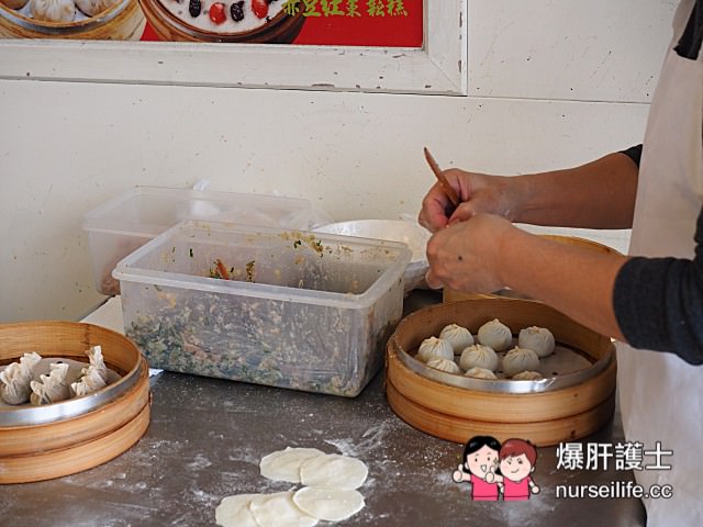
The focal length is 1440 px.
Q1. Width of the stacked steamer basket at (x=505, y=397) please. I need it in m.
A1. approximately 0.260 m

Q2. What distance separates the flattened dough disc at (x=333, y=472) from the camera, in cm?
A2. approximately 157.8 cm

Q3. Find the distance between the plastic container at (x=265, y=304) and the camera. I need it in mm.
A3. approximately 1727 mm

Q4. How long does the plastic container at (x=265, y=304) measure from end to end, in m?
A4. approximately 0.344 m

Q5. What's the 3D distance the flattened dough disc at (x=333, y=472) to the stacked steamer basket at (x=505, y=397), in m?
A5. approximately 0.207 m

